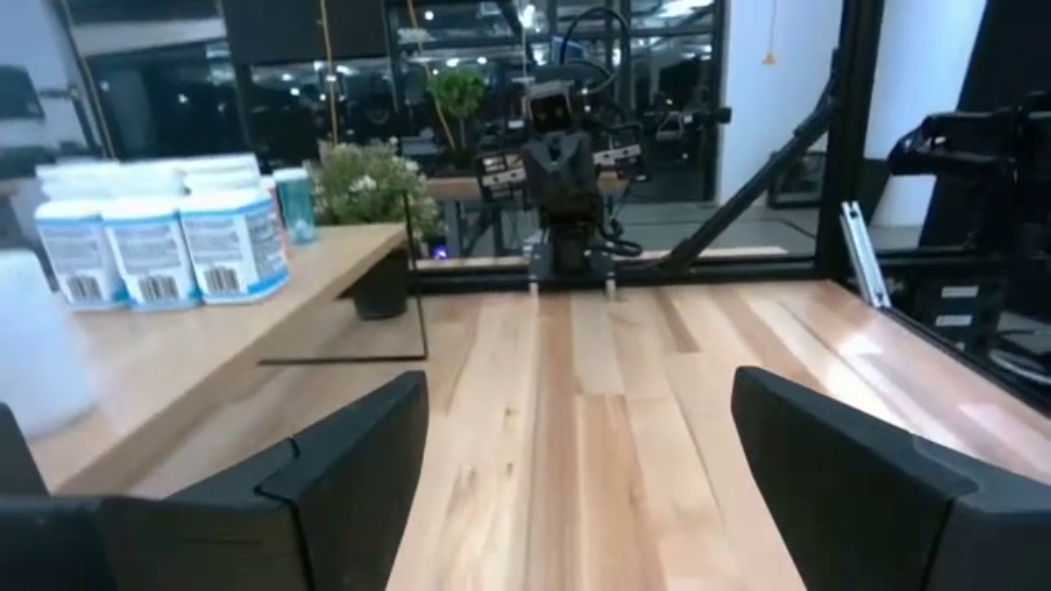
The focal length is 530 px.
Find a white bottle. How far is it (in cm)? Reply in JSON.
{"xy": [232, 227], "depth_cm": 29.7}
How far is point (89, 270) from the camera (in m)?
0.301
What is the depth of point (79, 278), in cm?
30.3
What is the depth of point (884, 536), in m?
0.066
